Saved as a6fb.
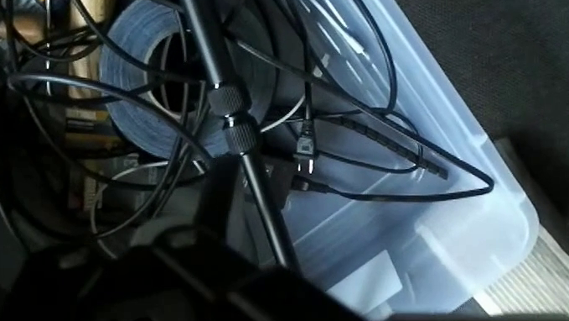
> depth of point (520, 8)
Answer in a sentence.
Point (520, 8) sits about 582 mm away.
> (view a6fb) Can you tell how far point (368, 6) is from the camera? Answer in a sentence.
It's about 452 mm away.
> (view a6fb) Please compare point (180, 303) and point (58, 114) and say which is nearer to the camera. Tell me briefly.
point (180, 303)
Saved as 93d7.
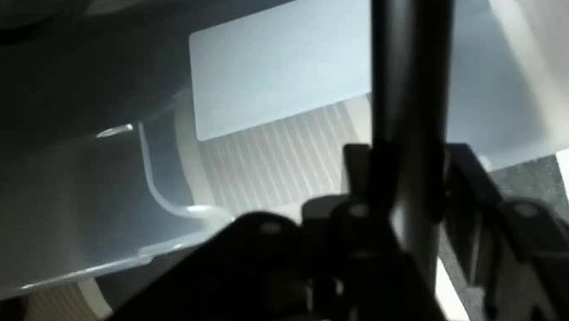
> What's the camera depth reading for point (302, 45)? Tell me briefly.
Maybe 262 mm.
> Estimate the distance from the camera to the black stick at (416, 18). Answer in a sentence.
That's 128 mm.
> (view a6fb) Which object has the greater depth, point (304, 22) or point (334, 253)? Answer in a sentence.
I think point (334, 253).
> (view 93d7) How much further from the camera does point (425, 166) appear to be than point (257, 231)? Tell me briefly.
Roughly 32 mm.
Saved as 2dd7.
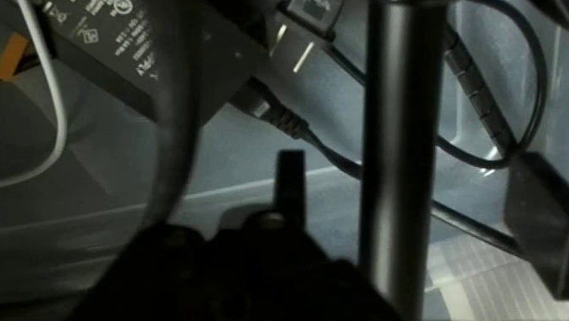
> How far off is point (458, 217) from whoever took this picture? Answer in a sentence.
I'd estimate 266 mm.
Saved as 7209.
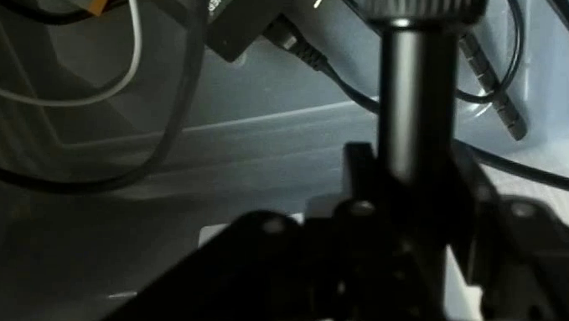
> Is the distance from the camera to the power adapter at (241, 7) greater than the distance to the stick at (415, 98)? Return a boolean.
True
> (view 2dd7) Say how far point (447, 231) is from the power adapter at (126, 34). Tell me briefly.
177 mm
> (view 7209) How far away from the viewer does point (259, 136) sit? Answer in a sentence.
Its depth is about 349 mm.
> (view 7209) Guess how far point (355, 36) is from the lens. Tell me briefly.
Roughly 318 mm.
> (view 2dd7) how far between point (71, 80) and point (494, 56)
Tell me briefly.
Estimated: 171 mm.
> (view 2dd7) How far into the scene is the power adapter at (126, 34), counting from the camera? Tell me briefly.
198 mm from the camera.
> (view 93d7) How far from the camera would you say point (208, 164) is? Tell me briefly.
Looks like 255 mm.
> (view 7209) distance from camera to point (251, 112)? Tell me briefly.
Estimated at 342 mm.
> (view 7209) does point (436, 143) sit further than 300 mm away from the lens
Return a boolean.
False
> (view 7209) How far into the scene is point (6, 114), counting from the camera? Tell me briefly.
Around 353 mm.
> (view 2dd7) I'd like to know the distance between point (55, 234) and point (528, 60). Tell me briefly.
227 mm
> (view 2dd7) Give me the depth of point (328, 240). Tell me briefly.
294 mm, roughly.
